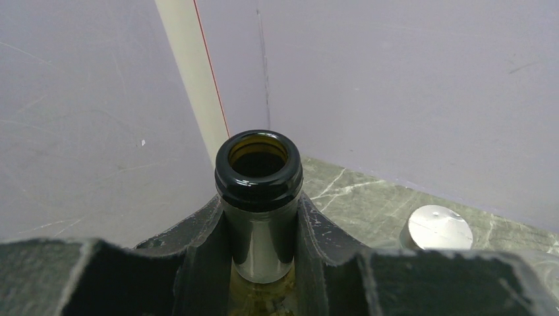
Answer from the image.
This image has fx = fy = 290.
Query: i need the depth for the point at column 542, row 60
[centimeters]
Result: From the lens, the point at column 542, row 60 is about 28.3 cm away.
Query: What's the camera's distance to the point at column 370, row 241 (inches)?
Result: Relative to the camera, the point at column 370, row 241 sits at a depth of 15.8 in.
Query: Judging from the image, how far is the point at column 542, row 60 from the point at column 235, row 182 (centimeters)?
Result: The point at column 542, row 60 and the point at column 235, row 182 sit about 35.5 cm from each other.
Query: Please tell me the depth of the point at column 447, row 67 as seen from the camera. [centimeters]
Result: From the lens, the point at column 447, row 67 is about 32.9 cm away.
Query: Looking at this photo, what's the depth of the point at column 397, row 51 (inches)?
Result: Looking through the camera, the point at column 397, row 51 is about 13.6 in away.
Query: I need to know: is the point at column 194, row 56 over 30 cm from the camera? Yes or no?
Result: no
